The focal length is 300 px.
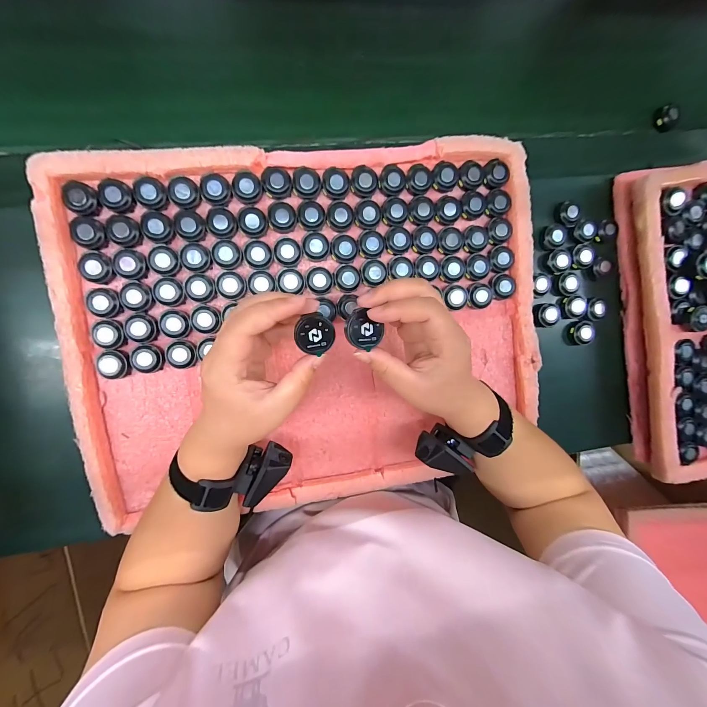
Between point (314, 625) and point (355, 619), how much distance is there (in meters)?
0.030

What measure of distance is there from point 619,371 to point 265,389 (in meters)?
0.466

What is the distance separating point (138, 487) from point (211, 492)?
0.447ft

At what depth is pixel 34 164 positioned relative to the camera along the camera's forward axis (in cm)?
27.7

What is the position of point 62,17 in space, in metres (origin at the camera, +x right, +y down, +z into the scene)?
(-0.356, -0.411, 0.372)

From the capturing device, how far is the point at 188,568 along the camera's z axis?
0.274 meters

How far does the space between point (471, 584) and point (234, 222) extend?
0.379 metres

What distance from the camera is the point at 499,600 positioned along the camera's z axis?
0.699 feet

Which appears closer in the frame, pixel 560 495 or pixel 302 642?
pixel 302 642

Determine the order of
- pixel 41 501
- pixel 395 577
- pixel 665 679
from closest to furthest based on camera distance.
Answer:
pixel 665 679
pixel 395 577
pixel 41 501

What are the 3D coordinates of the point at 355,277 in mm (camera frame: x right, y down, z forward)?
(3, -82, 331)

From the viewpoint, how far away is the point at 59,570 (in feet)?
1.822

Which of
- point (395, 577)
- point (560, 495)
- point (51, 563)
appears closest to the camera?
point (395, 577)

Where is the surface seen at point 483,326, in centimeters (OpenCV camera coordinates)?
(15.8, -3.3, 36.8)

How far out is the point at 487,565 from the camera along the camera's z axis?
23.2 centimetres

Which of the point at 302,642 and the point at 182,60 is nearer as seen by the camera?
the point at 302,642

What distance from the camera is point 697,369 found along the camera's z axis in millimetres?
377

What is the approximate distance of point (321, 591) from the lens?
23.5 cm

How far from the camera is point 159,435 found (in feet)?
1.063

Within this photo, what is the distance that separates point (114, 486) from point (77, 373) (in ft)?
0.405

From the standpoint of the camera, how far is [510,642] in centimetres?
19.7

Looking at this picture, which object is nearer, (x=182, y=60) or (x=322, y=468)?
(x=322, y=468)

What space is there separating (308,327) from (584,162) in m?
0.436
